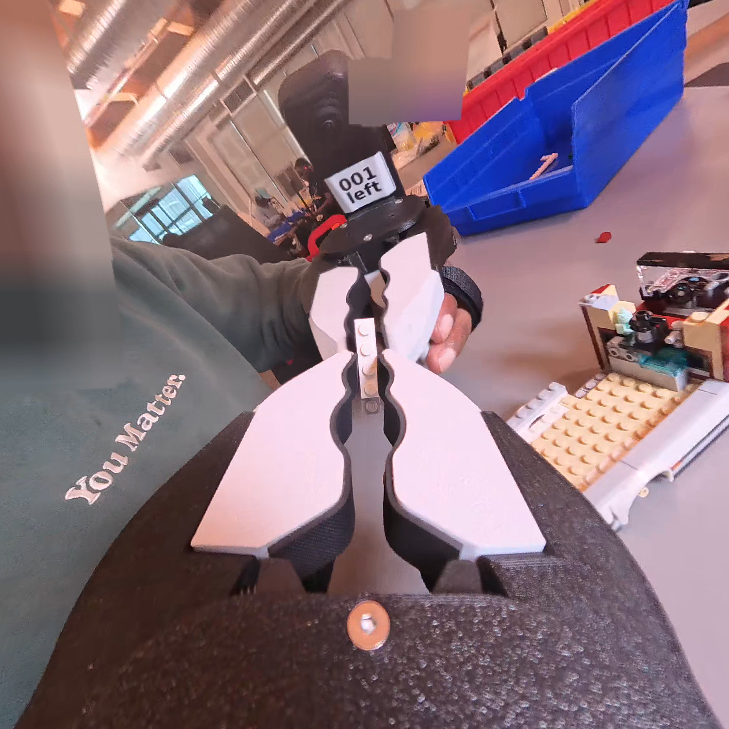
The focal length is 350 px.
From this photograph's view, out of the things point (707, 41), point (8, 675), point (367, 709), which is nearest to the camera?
point (367, 709)

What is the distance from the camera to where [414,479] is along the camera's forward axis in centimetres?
7.5

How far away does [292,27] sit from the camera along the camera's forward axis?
4882mm

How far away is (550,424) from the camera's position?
188 mm

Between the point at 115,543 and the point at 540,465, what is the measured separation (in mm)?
86

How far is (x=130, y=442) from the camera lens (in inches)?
10.09

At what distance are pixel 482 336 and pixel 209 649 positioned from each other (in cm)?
30.8

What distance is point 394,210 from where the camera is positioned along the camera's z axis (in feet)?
0.743

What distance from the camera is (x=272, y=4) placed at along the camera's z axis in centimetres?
435.9

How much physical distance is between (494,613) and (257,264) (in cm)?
46.5

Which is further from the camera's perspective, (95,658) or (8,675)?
(8,675)

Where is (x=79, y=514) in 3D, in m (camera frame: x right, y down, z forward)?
(-0.171, 0.092, 0.213)

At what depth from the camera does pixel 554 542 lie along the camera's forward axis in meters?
0.063

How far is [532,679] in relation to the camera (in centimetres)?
4.3

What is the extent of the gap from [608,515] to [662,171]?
38.9 centimetres

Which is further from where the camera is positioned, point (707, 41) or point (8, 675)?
point (707, 41)

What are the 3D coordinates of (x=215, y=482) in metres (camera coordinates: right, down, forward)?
(-0.031, 0.025, 0.075)

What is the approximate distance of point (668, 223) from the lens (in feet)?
0.962

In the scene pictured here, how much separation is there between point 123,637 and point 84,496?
0.222 m

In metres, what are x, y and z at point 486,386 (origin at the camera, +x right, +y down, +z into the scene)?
(0.094, 0.018, 0.267)

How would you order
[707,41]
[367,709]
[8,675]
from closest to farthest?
[367,709]
[8,675]
[707,41]

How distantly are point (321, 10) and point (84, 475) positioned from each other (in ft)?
21.631
